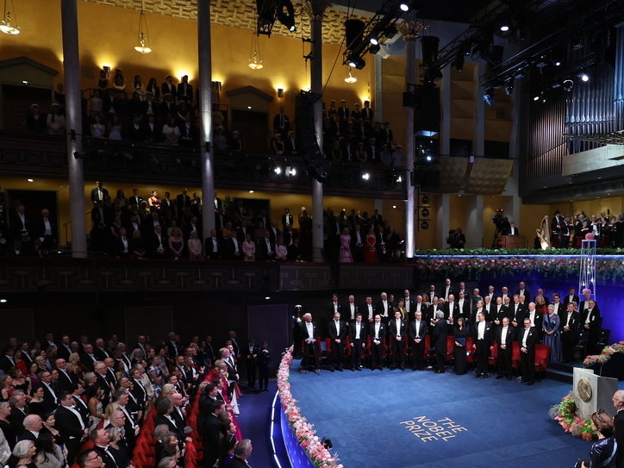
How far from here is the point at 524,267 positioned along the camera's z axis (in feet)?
45.9

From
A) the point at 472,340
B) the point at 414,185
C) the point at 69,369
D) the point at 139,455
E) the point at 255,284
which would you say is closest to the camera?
the point at 139,455

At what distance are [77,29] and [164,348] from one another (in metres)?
9.30

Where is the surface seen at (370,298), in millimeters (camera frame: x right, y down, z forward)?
(1620, 1759, 13641)

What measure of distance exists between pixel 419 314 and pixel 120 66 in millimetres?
14068

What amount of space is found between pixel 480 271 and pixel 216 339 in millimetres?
8278

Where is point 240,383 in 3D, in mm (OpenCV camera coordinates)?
(-1690, 3759, 12894)

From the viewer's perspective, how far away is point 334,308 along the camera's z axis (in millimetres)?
13465

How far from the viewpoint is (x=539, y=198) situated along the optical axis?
20635 mm

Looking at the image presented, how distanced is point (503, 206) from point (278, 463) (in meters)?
17.4

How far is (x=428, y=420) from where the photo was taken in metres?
8.37

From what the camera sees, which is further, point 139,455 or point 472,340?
point 472,340

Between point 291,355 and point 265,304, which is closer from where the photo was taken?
point 291,355

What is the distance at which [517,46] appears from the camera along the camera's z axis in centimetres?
2072

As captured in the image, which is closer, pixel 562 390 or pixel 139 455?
pixel 139 455

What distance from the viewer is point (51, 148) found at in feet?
50.7

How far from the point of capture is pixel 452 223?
22600 mm

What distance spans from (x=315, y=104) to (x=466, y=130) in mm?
8346

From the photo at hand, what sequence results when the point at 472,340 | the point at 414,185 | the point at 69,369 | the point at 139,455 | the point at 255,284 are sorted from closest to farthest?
the point at 139,455, the point at 69,369, the point at 472,340, the point at 255,284, the point at 414,185

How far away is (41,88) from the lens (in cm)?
1876

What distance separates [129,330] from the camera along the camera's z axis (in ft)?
47.9

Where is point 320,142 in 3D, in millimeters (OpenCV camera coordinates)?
(358, -2675, 15861)

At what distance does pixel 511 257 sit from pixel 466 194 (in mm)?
7165
